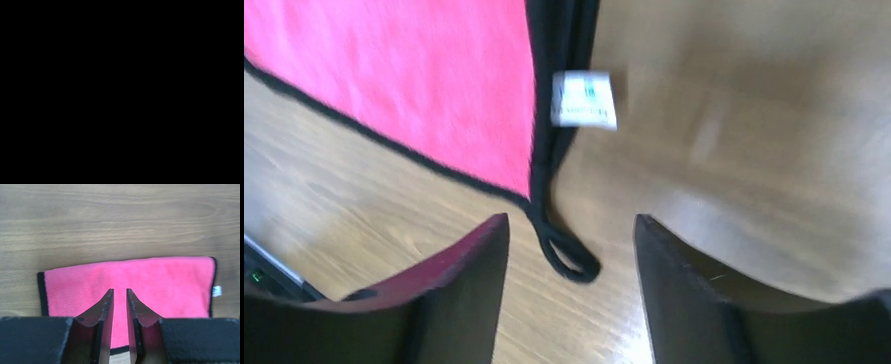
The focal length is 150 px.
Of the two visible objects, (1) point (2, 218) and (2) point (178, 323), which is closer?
(2) point (178, 323)

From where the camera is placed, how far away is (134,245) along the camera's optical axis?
0.812 ft

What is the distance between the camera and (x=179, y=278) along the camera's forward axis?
26.6 cm

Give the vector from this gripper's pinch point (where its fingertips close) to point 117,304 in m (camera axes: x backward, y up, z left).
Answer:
(-0.084, -0.033, 0.003)

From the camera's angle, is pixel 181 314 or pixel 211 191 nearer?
pixel 181 314

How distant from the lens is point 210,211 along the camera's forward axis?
300 millimetres

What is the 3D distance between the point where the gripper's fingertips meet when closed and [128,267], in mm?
95

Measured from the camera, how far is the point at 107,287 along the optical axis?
0.756 feet

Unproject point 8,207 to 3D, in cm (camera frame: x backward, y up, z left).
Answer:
(-19.6, 8.8, 15.2)

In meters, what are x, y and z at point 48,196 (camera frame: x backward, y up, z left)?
(-0.211, 0.111, 0.105)

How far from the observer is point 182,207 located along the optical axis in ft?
0.917

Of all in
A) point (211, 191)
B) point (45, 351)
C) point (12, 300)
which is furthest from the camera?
point (211, 191)

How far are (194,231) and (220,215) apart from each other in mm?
80

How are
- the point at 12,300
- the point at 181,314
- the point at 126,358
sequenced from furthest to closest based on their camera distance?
the point at 181,314
the point at 126,358
the point at 12,300

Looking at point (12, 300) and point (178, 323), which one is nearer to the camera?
point (178, 323)

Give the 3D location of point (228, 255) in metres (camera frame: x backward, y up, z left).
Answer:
(-0.310, 0.038, -0.231)

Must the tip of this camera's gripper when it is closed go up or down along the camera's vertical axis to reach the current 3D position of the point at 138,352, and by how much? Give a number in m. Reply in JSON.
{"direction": "down", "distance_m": 0.016}

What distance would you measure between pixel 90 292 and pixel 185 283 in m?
0.173

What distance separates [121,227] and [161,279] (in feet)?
0.369

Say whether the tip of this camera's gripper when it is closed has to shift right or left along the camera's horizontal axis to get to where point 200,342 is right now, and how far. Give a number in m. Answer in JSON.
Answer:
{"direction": "right", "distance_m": 0.018}

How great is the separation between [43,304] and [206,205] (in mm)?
353

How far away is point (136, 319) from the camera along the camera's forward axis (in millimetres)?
73

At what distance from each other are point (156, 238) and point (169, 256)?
0.040 metres

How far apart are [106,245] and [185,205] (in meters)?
0.178

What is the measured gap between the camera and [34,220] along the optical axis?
0.670 ft

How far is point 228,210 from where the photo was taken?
315mm

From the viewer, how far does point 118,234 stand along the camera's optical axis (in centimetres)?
24.0
